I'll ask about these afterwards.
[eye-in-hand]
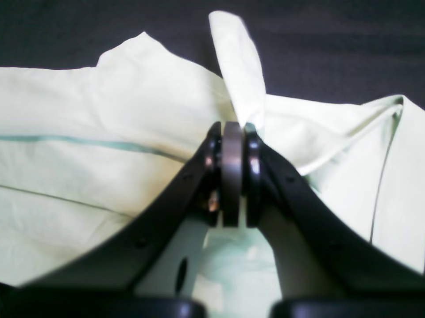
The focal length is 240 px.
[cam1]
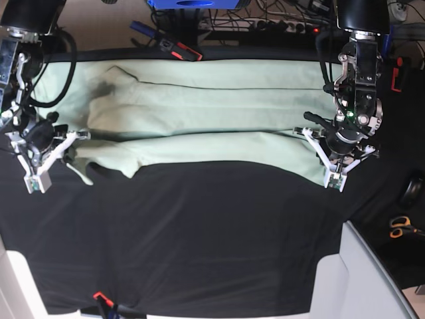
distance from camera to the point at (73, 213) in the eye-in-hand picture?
9.3 inches
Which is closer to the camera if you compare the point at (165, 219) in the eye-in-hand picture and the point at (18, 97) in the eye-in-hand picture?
the point at (165, 219) in the eye-in-hand picture
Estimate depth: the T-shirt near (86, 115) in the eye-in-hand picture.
8.3 inches
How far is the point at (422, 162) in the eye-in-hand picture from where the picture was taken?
6.8 inches
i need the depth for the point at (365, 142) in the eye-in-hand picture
7.0 inches
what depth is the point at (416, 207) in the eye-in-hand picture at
6.9 inches
